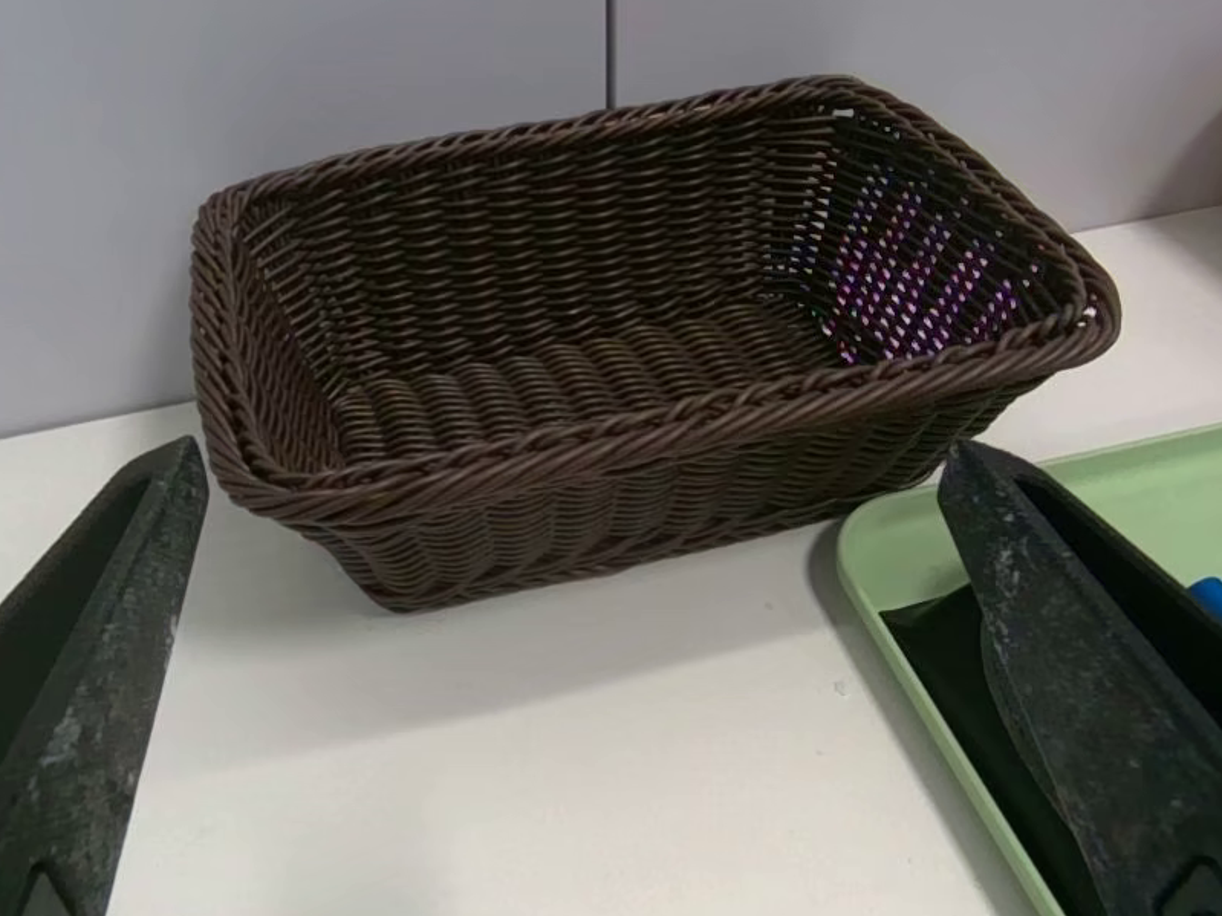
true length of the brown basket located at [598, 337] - 29 cm
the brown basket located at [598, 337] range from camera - 47 cm
